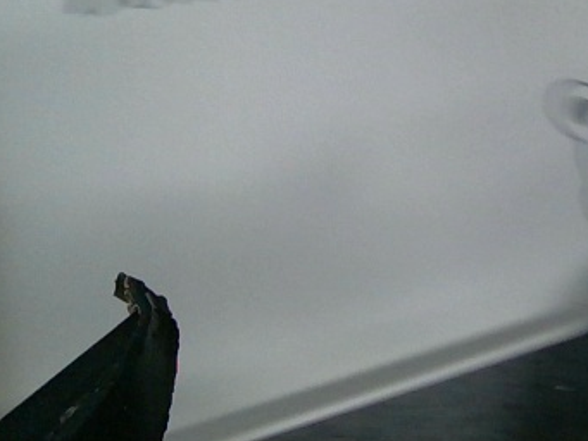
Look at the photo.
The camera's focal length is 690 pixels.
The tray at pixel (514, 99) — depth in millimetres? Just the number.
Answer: 320
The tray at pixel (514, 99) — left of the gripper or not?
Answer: No
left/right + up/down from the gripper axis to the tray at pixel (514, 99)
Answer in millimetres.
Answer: right by 48, down by 63
